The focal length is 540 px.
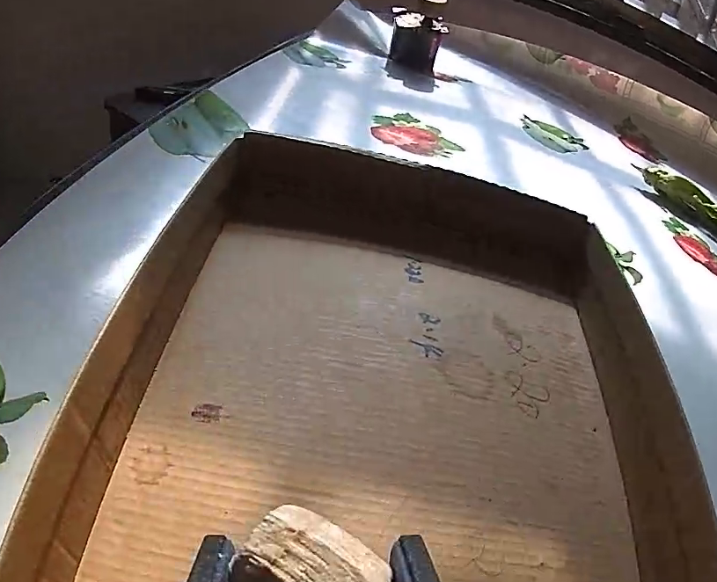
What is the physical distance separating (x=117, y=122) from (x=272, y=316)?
1.088 metres

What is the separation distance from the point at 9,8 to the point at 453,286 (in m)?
1.707

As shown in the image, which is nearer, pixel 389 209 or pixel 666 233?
pixel 389 209

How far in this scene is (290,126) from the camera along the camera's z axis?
1.285ft

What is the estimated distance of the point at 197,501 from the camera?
15.1cm

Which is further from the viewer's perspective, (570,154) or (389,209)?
(570,154)

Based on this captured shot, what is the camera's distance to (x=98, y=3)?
1239 mm

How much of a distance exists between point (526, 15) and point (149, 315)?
4.120 feet

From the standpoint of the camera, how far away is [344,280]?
250mm

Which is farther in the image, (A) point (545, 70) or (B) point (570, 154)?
(A) point (545, 70)

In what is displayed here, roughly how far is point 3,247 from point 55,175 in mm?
1709

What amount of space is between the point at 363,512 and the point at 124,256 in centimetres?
15.5

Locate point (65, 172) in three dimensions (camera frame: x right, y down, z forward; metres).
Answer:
(-0.957, -0.443, 1.606)

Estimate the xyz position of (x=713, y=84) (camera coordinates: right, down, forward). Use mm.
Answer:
(888, -574, 1089)

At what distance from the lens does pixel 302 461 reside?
171 mm

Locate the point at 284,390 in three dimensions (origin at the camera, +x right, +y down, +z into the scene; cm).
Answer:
(-2.7, 3.6, 19.2)

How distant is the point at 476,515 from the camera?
0.548 ft

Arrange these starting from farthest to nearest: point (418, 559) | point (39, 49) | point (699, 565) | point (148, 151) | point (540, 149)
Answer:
point (39, 49) > point (540, 149) > point (148, 151) > point (699, 565) > point (418, 559)

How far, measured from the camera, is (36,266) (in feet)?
0.649

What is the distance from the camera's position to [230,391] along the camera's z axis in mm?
188

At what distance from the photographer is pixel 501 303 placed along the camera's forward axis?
264 millimetres

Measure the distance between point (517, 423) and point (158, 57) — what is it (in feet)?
4.813

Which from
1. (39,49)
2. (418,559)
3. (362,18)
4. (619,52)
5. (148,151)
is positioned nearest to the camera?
(418,559)
